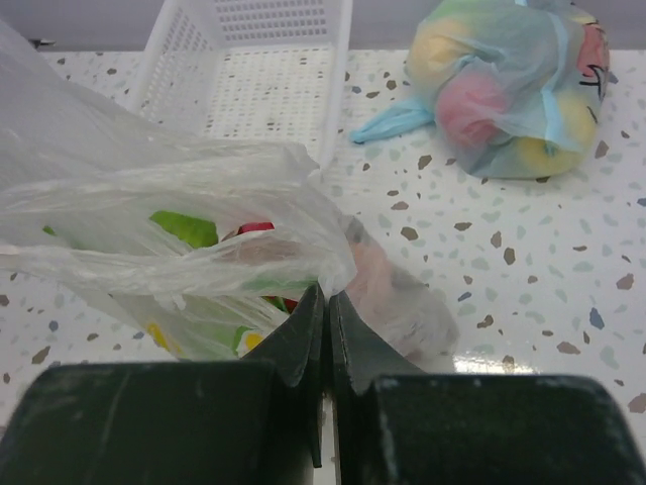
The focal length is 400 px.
**Question:** If I'm looking through this camera, how far away is pixel (333,42)?
**Answer:** approx. 59.8 cm

**Question:** Is pixel (482,328) nearer the camera than pixel (306,141) is? True or false?
**Answer:** true

**Question:** i need the depth for pixel (12,299)
**Answer:** approx. 51.4 cm

